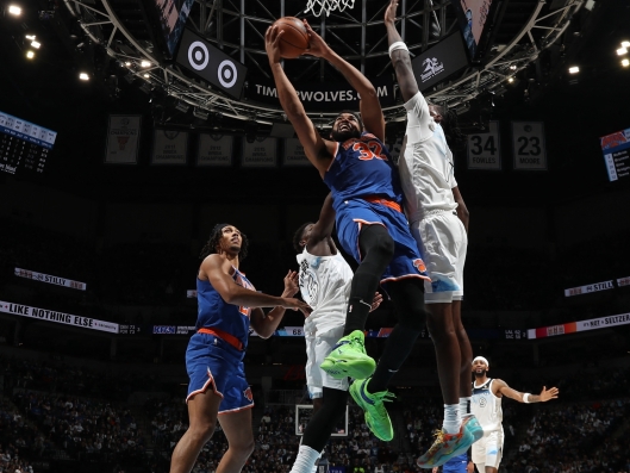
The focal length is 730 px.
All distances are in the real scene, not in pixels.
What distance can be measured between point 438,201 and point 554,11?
394 inches

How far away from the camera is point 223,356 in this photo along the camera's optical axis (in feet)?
17.3

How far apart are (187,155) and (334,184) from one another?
18612mm

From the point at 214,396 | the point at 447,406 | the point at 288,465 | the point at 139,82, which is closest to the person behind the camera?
the point at 447,406

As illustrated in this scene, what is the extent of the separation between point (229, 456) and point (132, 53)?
38.8ft

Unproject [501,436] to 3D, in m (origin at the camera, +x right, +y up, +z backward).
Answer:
(2.43, -2.60, -9.34)

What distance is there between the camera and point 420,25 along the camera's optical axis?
18.5 meters

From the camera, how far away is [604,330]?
100.0ft

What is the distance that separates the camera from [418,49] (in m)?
17.8

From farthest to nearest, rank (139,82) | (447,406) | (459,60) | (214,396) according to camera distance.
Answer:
(139,82)
(459,60)
(214,396)
(447,406)

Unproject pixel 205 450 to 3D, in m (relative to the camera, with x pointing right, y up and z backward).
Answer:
(-3.72, -7.35, -25.50)

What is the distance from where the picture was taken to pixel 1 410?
25706mm

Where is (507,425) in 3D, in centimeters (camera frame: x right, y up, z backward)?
(769, -754, -2864)

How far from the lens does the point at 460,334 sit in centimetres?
463

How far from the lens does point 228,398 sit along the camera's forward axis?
5.26 meters

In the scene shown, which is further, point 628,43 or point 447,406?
point 628,43

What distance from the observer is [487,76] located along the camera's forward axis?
51.8ft

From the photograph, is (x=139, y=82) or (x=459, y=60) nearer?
(x=459, y=60)

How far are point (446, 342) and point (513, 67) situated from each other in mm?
12387

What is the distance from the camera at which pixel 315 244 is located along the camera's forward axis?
193 inches

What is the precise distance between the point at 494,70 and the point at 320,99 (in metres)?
3.78

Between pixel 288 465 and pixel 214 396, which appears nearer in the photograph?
pixel 214 396

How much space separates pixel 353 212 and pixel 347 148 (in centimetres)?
47
